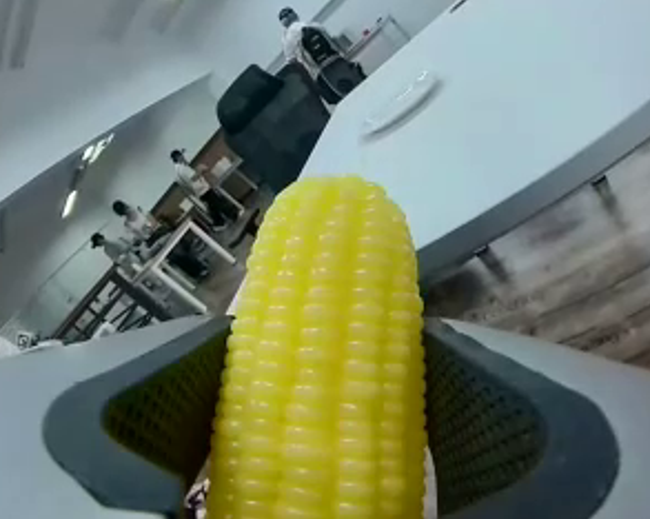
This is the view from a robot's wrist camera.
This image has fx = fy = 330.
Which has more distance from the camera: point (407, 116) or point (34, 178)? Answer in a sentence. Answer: That's point (34, 178).
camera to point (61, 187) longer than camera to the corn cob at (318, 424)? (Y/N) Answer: Y
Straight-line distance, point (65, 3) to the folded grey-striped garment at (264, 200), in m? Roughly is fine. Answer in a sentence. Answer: I can't find the folded grey-striped garment in this picture.
